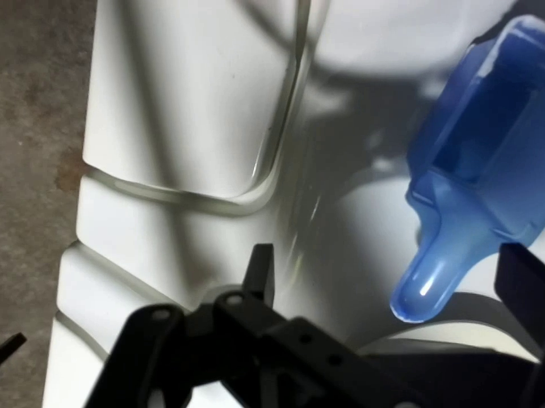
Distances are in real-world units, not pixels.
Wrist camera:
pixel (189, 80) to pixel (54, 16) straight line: 0.944 metres.
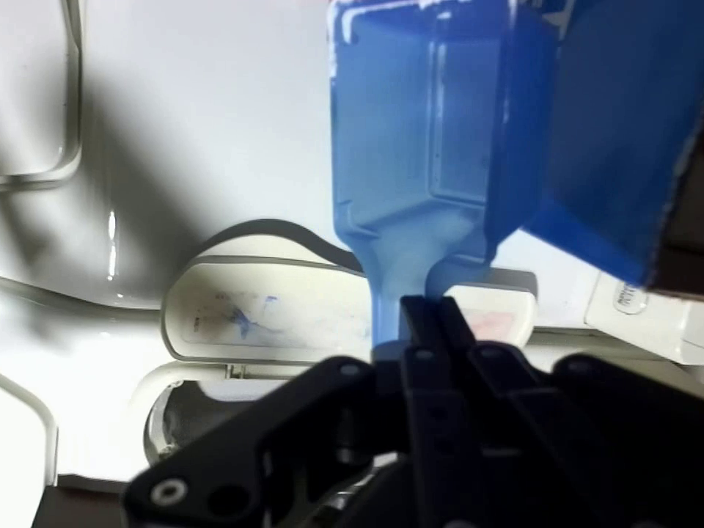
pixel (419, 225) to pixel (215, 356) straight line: 0.278 metres.
